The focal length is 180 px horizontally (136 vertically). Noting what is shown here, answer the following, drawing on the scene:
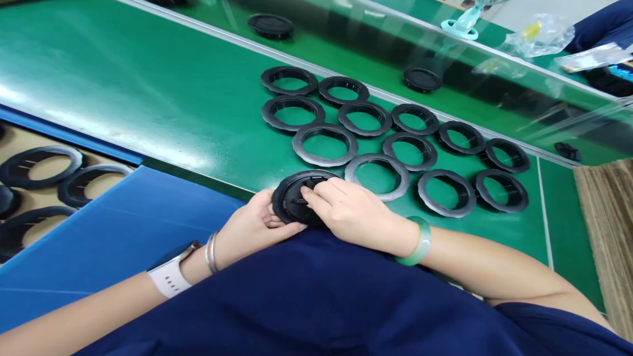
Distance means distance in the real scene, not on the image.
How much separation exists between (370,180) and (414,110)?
0.856ft

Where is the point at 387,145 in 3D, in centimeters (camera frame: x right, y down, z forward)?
(14.2, -8.5, 32.7)

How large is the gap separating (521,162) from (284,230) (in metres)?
0.55

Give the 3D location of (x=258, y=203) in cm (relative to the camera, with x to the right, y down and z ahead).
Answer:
(-7.3, 4.3, 24.7)

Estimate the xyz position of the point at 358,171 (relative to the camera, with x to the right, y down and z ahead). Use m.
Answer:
(0.079, -0.015, 0.322)

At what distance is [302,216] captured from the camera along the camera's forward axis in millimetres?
275

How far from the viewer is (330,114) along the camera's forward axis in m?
0.37

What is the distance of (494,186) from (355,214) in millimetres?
374

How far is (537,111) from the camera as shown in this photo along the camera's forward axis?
3.741 ft

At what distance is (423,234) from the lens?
201 millimetres

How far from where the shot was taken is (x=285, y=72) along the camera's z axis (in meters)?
0.39

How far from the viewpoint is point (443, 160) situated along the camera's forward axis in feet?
1.17

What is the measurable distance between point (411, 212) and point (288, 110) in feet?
1.19

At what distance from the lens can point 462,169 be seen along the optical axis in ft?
1.15

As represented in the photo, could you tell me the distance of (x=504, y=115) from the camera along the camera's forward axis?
119.8 centimetres

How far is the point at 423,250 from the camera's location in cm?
19.7

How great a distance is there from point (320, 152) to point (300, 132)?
0.06m
